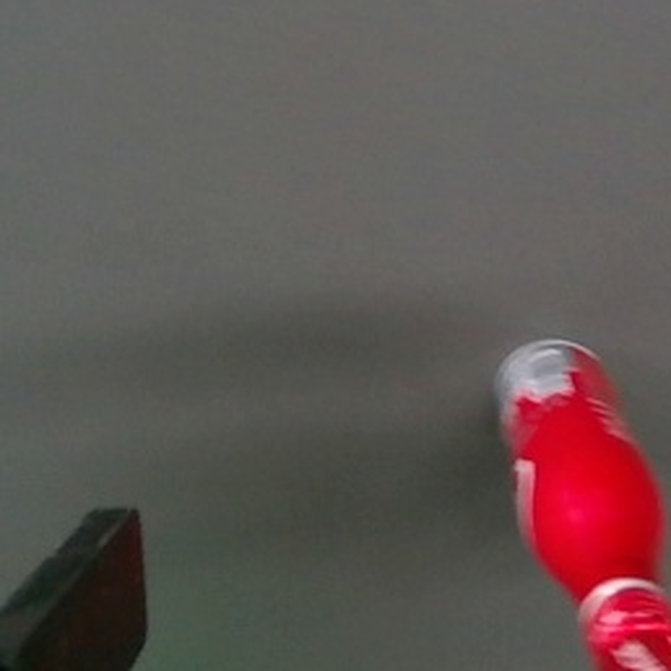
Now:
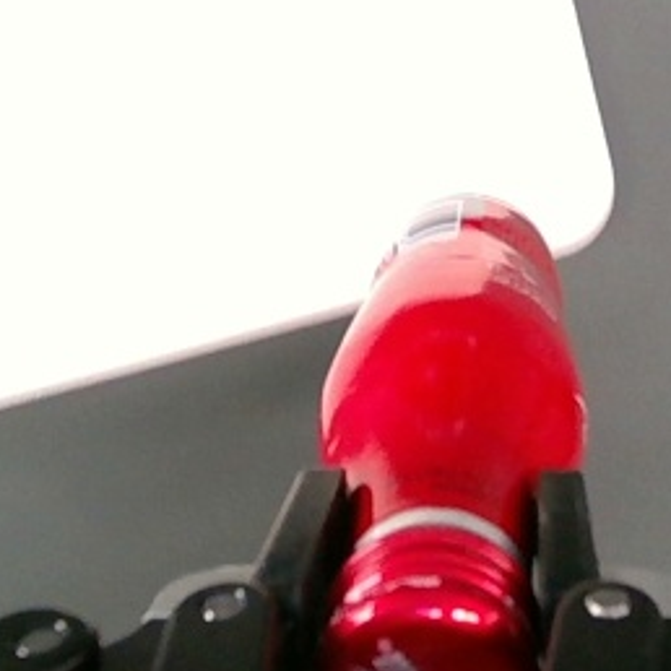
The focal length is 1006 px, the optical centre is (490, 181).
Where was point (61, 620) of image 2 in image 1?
on the gripper
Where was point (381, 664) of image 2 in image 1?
moved
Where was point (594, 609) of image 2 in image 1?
on the gripper
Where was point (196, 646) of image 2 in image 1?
on the gripper
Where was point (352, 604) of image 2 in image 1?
moved
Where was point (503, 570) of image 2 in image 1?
moved
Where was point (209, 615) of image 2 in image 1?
on the gripper
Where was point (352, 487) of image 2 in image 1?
on the gripper
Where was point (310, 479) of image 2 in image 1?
on the gripper
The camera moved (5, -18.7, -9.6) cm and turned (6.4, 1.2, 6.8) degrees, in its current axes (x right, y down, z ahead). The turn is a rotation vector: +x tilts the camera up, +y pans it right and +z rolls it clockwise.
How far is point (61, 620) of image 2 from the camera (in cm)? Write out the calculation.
In image 1: it moves with the camera, so can't triangulate
Estimated depth ≈ 10.6 cm
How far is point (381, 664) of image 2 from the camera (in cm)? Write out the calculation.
In image 1: it moved, so can't triangulate
Estimated depth ≈ 11.9 cm
